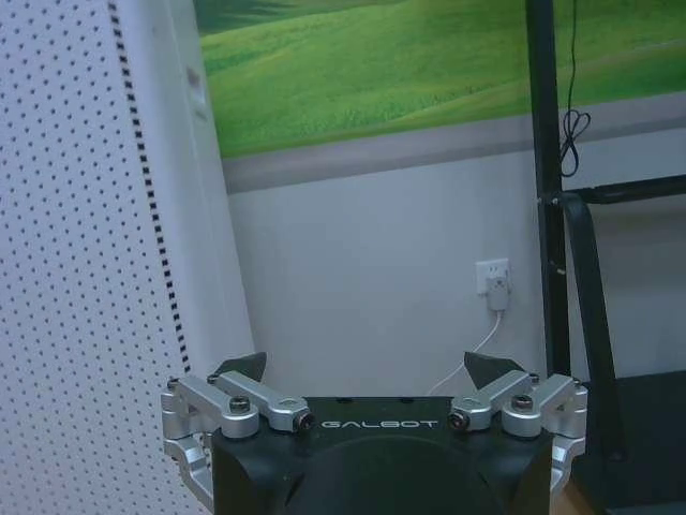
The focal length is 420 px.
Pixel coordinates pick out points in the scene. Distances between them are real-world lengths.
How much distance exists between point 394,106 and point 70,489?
93.4cm

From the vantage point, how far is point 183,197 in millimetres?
531

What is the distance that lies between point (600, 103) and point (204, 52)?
938 mm

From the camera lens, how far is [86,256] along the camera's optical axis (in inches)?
19.67

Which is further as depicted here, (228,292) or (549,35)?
(549,35)

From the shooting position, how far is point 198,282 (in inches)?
21.51

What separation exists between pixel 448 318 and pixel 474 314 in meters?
0.07

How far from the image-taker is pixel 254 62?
971 millimetres

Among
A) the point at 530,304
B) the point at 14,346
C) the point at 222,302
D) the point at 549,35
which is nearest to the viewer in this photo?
the point at 14,346

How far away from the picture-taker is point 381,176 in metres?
1.02

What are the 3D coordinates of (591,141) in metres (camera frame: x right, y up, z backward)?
(0.595, 0.295, -1.008)

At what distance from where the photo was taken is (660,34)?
96.9 cm

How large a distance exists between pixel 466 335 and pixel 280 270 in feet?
1.66

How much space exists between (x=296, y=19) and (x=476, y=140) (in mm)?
503

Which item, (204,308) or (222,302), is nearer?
(204,308)

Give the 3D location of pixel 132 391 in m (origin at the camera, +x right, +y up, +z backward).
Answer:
(-0.269, -0.162, -0.531)

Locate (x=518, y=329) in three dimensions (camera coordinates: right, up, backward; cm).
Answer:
(45.0, -17.2, -108.8)

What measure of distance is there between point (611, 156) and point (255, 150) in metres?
0.86

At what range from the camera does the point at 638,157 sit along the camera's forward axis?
1.01 m

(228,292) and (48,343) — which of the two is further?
(228,292)

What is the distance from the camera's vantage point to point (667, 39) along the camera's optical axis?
0.97 meters

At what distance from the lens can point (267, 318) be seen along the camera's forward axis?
107.5cm

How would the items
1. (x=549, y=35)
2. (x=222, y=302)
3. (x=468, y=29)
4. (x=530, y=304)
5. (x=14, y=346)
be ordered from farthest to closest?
1. (x=530, y=304)
2. (x=468, y=29)
3. (x=549, y=35)
4. (x=222, y=302)
5. (x=14, y=346)
